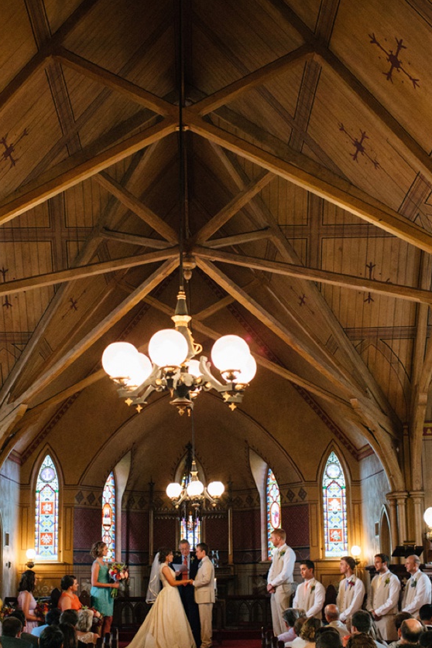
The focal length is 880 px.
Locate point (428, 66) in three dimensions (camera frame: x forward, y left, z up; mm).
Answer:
(7909, -1872, 2276)

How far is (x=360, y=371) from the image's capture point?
1404 cm

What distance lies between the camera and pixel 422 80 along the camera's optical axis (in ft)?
26.7

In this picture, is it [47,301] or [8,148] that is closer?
[8,148]

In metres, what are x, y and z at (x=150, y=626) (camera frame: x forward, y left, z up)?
(11.55, 0.86, -3.99)

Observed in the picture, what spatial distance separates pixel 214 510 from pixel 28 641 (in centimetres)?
1339

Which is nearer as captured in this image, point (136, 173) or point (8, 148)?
point (8, 148)

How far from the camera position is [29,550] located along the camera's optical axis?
1720 centimetres

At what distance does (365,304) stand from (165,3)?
5502 millimetres

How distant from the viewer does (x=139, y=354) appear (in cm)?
780

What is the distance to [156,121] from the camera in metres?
12.6

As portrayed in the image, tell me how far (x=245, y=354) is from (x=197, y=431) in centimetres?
1263

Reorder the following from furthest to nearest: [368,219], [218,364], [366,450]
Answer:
[366,450] > [368,219] > [218,364]

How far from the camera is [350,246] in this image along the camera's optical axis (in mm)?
12640

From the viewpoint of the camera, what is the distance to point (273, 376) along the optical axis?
17.8 meters

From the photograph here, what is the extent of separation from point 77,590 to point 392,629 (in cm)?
821

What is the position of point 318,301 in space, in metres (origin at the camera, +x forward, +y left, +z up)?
(13.47, -1.55, 0.33)

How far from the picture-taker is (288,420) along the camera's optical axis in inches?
709

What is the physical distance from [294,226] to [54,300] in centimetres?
378

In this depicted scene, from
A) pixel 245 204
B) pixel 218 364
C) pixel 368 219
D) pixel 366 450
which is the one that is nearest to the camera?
pixel 218 364

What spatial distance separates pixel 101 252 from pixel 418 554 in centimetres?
660

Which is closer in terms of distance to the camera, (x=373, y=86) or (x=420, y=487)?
(x=373, y=86)

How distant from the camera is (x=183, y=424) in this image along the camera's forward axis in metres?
19.8
